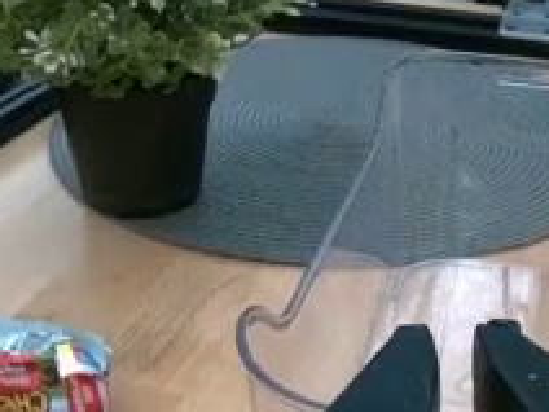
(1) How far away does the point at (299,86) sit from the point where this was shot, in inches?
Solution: Approx. 26.2 in.
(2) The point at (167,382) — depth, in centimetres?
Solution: Approx. 35.9 cm.
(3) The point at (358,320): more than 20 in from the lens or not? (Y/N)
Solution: N.
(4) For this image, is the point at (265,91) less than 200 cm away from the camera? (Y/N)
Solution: Y.
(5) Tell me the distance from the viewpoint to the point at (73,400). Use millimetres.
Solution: Approx. 323 mm.
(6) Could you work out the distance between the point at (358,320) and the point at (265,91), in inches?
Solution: Approx. 11.9 in.
